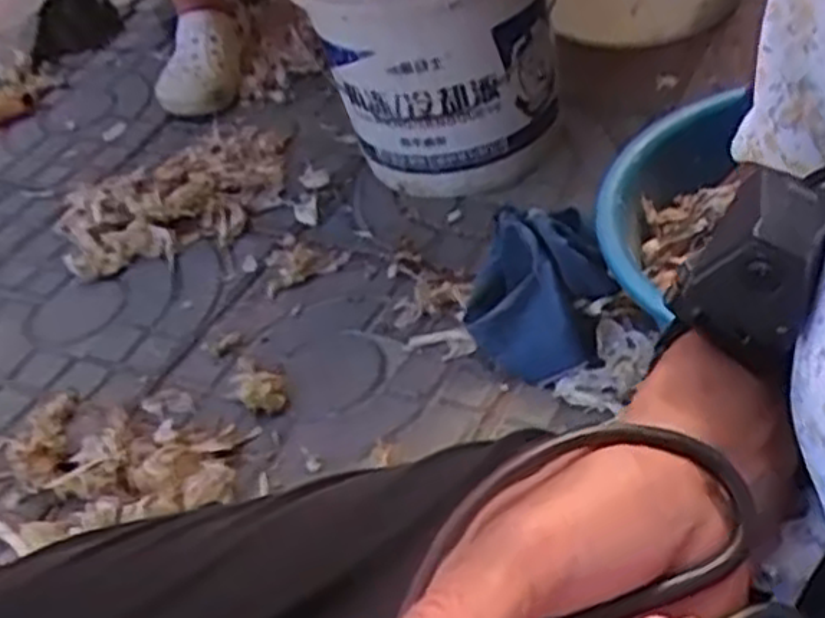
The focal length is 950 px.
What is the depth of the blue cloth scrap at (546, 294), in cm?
80.2
